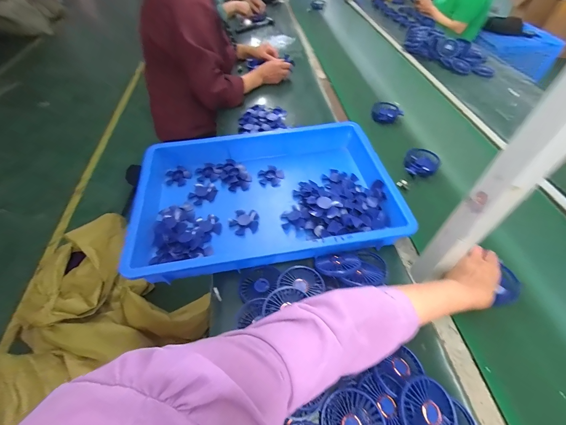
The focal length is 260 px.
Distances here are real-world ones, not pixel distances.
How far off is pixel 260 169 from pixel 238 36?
94.5 centimetres

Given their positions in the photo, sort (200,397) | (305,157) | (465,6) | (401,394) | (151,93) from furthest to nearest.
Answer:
1. (465,6)
2. (151,93)
3. (305,157)
4. (401,394)
5. (200,397)

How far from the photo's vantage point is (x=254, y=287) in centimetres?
51.2

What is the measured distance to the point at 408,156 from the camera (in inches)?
28.28

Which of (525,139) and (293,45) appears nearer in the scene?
(525,139)

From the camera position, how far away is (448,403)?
384 millimetres

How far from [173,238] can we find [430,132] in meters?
0.810

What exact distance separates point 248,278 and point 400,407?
0.319 metres

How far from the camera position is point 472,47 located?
1.142 m

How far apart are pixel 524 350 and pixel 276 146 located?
2.198 ft

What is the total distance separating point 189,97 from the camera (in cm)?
109.2

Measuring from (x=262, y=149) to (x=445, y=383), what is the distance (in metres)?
0.634

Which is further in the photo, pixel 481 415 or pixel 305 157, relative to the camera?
pixel 305 157

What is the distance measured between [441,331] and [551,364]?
162 mm

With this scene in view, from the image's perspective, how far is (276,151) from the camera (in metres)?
0.744

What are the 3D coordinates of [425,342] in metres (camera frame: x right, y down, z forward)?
(0.240, 0.219, 0.439)

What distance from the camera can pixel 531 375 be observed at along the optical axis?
42.3 centimetres

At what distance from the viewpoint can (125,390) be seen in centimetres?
15.8

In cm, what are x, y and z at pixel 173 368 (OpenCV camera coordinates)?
(-6.9, 9.9, 16.5)

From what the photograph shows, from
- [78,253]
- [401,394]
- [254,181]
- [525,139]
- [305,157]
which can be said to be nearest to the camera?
[525,139]

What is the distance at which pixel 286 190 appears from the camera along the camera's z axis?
66.9 cm

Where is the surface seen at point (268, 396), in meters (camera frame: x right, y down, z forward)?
(-0.011, 0.149, 0.211)

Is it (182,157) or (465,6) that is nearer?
(182,157)
